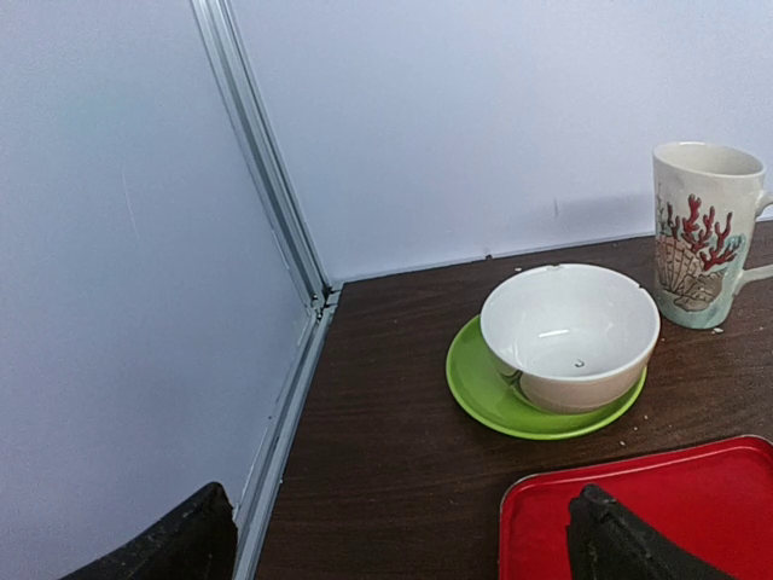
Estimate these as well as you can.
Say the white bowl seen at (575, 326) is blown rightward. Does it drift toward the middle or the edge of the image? the edge
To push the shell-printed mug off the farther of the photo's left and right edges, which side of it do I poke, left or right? right
